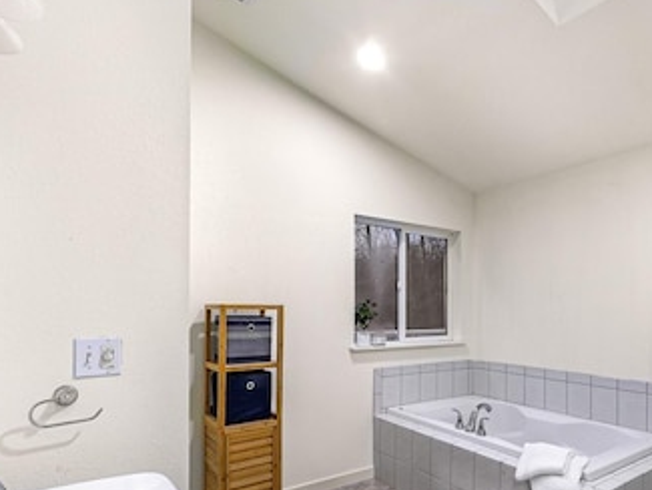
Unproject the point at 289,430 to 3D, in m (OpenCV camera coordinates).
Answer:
(-0.20, 1.21, 2.88)

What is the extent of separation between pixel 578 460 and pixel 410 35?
2302 millimetres

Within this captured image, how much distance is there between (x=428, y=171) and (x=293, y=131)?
1138 mm

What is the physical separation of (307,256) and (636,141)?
2.21m

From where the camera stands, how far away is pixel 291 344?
298 cm

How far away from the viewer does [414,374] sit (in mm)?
3320

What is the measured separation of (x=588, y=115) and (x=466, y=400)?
7.27 feet

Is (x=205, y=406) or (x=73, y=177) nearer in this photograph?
(x=73, y=177)

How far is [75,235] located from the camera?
4.83ft

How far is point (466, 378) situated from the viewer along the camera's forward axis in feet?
11.7

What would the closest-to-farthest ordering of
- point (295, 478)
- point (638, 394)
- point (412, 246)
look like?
point (638, 394) < point (295, 478) < point (412, 246)

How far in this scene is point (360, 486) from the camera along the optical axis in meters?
2.96

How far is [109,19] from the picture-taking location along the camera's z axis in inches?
63.5

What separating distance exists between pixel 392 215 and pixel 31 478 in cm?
262

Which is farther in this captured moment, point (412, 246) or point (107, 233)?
point (412, 246)

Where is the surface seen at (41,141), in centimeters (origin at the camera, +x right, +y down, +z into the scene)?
(-73, -26, 148)

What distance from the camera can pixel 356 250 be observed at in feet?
11.1

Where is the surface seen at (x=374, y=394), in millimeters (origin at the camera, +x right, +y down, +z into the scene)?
(381, 1106, 3187)

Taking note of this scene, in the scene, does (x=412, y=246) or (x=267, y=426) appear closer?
(x=267, y=426)

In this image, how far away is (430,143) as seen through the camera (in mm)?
3345

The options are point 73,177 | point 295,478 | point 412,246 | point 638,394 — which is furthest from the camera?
point 412,246

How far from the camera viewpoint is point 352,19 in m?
2.52

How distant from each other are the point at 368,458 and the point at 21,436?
231cm
